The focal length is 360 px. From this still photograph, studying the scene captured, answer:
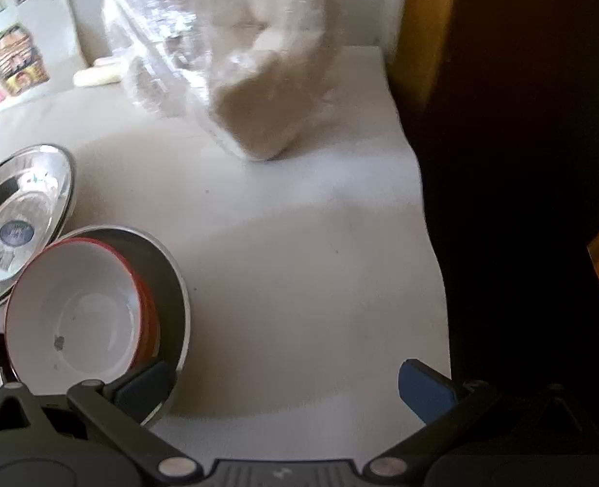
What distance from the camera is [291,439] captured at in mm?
175

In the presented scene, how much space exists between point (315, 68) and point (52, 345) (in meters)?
0.249

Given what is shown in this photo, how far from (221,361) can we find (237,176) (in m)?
0.138

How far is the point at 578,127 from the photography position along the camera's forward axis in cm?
27.0

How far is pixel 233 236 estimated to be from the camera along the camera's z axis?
24.1 centimetres

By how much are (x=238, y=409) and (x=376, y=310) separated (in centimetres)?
10.0

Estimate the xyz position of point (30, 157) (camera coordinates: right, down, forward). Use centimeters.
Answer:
(-24.5, -8.6, 25.8)

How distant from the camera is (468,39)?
0.226m

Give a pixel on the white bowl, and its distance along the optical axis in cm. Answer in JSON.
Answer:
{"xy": [80, 312], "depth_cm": 15.7}

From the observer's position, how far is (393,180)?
26.1 centimetres

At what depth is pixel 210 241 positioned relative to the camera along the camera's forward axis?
240 mm

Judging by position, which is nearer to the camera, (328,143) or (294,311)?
(294,311)

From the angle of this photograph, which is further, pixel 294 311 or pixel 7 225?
pixel 7 225

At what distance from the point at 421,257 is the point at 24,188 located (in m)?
0.338

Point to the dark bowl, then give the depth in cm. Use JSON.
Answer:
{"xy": [170, 278], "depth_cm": 16.5}

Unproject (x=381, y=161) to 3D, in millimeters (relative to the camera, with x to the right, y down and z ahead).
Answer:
(63, -64, 271)

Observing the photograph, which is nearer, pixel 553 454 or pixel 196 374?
pixel 553 454

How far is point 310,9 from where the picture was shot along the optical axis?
21.9 cm

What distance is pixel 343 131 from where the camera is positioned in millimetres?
291
